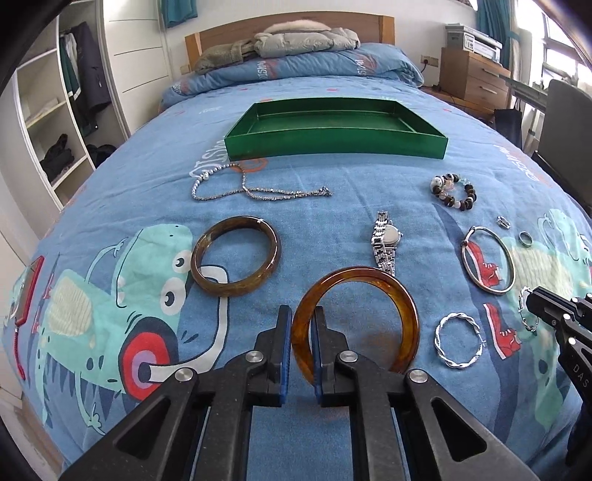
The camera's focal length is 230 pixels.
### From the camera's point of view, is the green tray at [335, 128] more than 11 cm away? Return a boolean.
True

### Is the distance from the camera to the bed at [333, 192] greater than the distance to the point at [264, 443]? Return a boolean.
True

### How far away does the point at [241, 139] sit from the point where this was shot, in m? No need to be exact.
0.26 m

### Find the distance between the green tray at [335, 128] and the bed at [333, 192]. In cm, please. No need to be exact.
10 cm

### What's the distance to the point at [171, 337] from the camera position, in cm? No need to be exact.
14 cm

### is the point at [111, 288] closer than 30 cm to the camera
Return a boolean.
True

